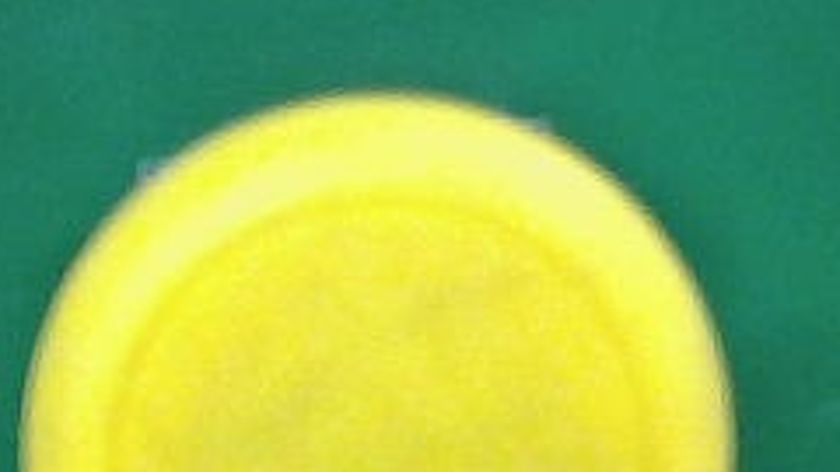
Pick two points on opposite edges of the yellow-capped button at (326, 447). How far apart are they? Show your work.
True size ≈ 6.4 cm
Opposite edges: (26, 447), (733, 447)
Apparent size = 733 - 26 = 707 px
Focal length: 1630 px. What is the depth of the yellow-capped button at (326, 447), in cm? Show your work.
Distance from the camera = focal length * true size / apparent size = 1630 * 6.4 / 707 = 14.8 cm
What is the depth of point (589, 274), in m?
0.14
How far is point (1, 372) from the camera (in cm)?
15.5
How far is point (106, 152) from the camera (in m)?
0.15
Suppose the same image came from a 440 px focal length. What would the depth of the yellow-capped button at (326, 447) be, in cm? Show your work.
Distance from the camera = focal length * true size / apparent size = 440 * 6.4 / 707 = 4.0 cm
